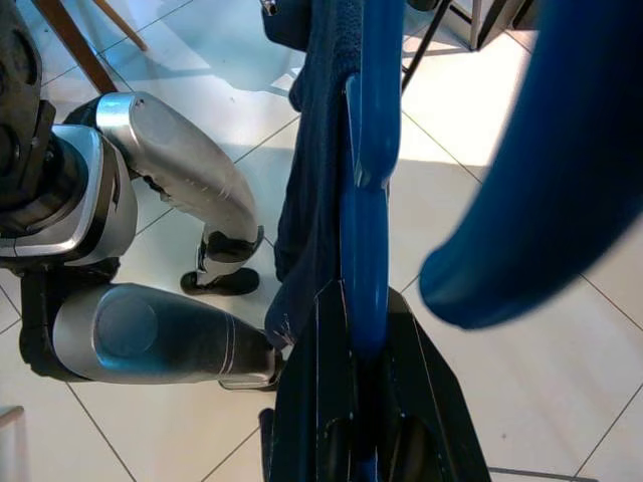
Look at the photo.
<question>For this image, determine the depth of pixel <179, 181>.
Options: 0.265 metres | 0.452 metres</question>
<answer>0.452 metres</answer>
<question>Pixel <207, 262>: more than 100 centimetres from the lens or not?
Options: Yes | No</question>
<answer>No</answer>
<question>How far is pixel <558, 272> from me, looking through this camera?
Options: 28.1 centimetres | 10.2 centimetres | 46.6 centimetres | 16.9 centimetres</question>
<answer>10.2 centimetres</answer>
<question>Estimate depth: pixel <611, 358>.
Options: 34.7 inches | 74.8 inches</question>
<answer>34.7 inches</answer>
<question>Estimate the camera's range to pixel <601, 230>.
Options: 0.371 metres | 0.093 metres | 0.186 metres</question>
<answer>0.093 metres</answer>
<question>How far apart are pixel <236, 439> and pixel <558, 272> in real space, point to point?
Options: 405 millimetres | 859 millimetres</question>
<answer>859 millimetres</answer>
